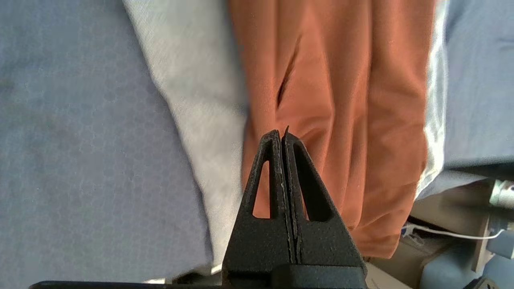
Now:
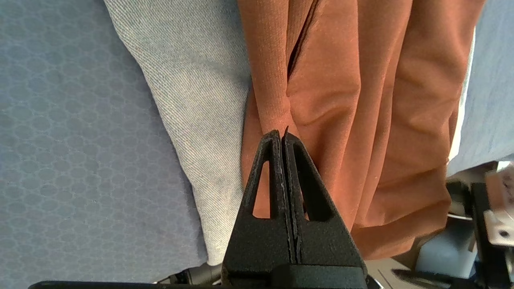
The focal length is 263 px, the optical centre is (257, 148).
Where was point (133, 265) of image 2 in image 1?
[154, 257]
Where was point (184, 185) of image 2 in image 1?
[196, 192]
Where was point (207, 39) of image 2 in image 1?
[216, 80]
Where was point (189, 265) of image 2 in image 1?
[197, 262]
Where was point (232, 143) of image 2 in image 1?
[234, 158]
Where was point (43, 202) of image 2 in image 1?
[93, 200]
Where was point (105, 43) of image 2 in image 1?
[144, 84]
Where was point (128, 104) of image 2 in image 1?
[157, 128]
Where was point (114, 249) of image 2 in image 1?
[140, 241]
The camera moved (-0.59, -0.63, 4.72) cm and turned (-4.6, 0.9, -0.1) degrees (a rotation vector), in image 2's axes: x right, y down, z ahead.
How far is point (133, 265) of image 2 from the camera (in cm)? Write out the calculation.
Same point in image 1: (154, 257)
Lens distortion: small
Corrected for the turn = (154, 257) rotated by (4.6, -0.9, 0.1) degrees = (152, 233)
Shift in y = 233 - 265 = -32 px
Pixels from centre = 233 - 148 = 85 px
Depth = (focal length · move down - pixels from centre · move ahead) / shift = (263 · (-0.63) - 85 · 4.72) / (-32) = (-165.69 - 401.2) / (-32) = -566.89 / (-32) = 17.7 cm
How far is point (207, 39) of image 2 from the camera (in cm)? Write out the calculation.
Same point in image 1: (216, 80)
Lens distortion: small
Corrected for the turn = (216, 80) rotated by (4.6, -0.9, 0.1) degrees = (211, 57)
Shift in y = 57 - 39 = 18 px
Pixels from centre = 57 - 148 = -91 px
Depth = (focal length · move down - pixels from centre · move ahead) / shift = (263 · (-0.63) - (-91) · 4.72) / 18 = (-165.69 - (-429.52)) / 18 = 263.83 / 18 = 14.7 cm
